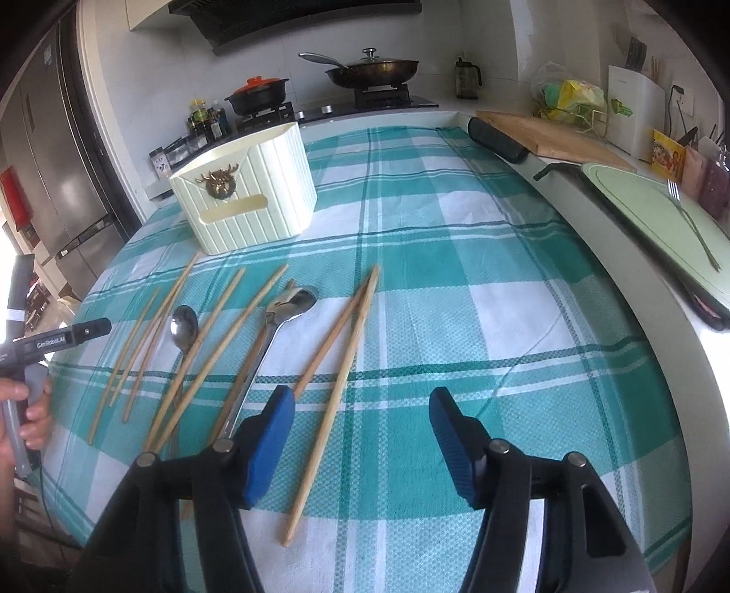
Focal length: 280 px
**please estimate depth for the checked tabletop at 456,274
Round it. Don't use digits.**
Twenty-four centimetres

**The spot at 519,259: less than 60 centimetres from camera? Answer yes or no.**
Yes

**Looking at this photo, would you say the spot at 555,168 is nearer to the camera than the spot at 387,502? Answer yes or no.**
No

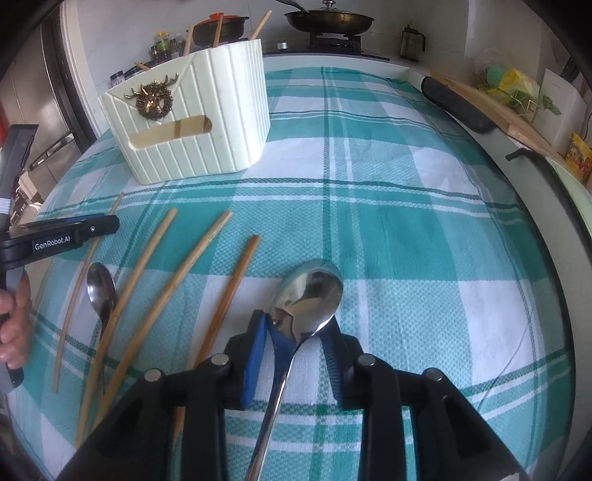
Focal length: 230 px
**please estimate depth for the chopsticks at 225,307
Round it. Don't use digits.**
Thirteen centimetres

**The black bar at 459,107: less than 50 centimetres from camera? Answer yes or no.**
Yes

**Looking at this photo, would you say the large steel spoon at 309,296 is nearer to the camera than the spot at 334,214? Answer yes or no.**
Yes

